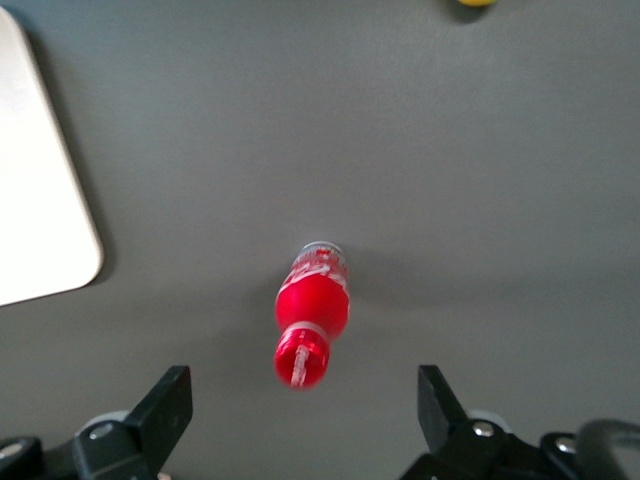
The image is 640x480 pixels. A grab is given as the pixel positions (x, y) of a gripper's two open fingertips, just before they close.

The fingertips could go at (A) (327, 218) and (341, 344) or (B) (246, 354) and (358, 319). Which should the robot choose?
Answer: B

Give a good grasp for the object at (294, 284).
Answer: [[239, 331], [369, 333]]

